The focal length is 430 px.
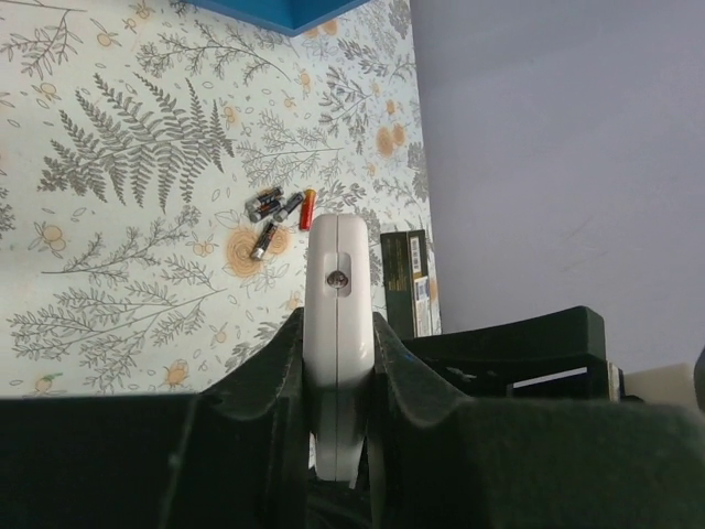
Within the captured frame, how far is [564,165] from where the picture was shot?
0.596m

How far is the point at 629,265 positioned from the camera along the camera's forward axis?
0.572 metres

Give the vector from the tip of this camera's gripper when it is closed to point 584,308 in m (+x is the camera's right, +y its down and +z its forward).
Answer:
(0.094, -0.003, 0.016)

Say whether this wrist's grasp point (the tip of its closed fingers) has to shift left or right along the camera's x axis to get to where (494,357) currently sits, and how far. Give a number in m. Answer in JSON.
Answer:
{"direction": "right", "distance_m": 0.062}

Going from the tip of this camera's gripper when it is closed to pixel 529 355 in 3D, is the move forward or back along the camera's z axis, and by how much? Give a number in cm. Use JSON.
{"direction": "forward", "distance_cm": 1.9}

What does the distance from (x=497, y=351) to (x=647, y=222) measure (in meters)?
0.507

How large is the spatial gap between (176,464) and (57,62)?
328mm

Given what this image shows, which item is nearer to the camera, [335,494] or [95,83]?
[335,494]

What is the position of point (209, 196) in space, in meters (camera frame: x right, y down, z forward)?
(-0.112, -0.060, 0.360)

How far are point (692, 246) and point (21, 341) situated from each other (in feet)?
2.249

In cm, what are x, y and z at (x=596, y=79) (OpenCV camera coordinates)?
(32.9, -24.6, 55.6)

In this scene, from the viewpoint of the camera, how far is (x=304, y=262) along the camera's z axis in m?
0.449

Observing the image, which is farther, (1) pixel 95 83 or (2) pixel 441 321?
(2) pixel 441 321

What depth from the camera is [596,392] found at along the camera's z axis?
165 mm

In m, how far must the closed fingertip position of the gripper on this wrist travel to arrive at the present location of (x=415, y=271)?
0.414

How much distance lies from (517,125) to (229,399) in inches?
25.76

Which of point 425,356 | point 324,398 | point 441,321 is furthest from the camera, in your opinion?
point 441,321

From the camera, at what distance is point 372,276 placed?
54.8 centimetres

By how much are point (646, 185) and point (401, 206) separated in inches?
12.27

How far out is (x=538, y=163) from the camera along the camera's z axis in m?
0.616

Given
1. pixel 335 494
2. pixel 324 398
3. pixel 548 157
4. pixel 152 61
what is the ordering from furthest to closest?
pixel 548 157 > pixel 152 61 > pixel 335 494 > pixel 324 398

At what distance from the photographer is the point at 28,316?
25.7 cm

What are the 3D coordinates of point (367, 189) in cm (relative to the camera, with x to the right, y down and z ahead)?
(2.9, -9.9, 53.9)

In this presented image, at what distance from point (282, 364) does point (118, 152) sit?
27.2 cm

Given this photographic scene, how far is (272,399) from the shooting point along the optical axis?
0.243 feet

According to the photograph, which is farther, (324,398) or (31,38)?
(31,38)

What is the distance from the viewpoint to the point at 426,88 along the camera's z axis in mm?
692
